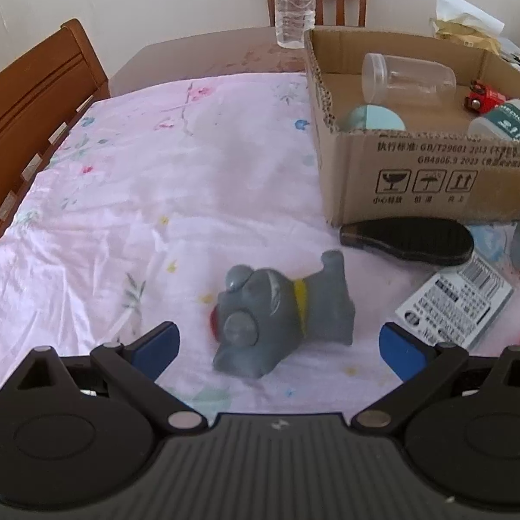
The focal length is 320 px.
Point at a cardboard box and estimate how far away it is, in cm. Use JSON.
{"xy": [459, 176], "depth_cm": 17.3}
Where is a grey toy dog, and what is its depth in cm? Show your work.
Position in the image: (265, 312)
Edges: (212, 327), (353, 305)
Size in pixels = √((353 - 212)² + (327 - 305)²) = 143 px
Actual size ≈ 6.8 cm
Distance = focal length · actual size / size in pixels = 320 · 6.8 / 143 = 15.2 cm
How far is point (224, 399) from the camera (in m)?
0.15
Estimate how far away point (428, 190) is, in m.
0.18
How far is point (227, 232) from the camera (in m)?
0.21
